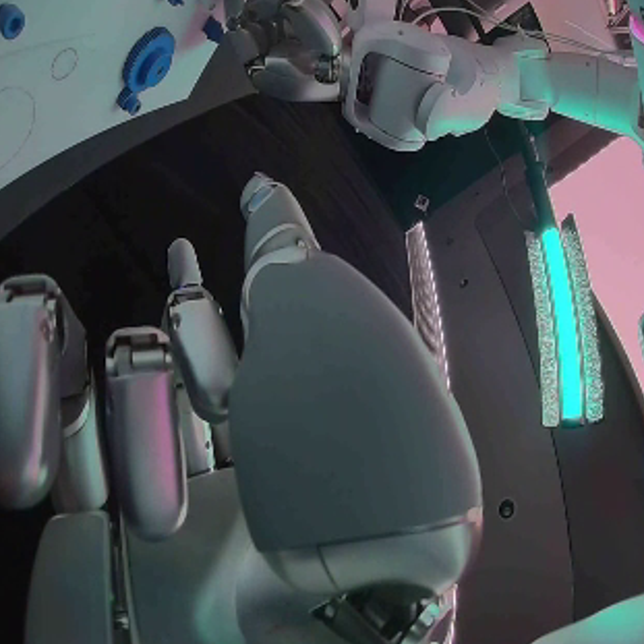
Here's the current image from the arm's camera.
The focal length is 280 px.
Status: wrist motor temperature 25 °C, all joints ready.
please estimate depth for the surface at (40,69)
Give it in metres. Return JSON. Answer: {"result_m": 0.09}
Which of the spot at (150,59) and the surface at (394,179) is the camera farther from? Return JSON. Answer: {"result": "surface at (394,179)"}
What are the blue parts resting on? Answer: They are on a white surface.
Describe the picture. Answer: A grey robotic hand is seen up close over a dark area, with another robotic hand and arm at the top and blue gear-like parts on a white surface at the upper left.
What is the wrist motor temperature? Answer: The wrist motor temperature is 25 °C.
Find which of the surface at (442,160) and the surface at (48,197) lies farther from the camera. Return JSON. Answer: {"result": "surface at (442,160)"}
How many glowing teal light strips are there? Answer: There is one glowing teal light strip.
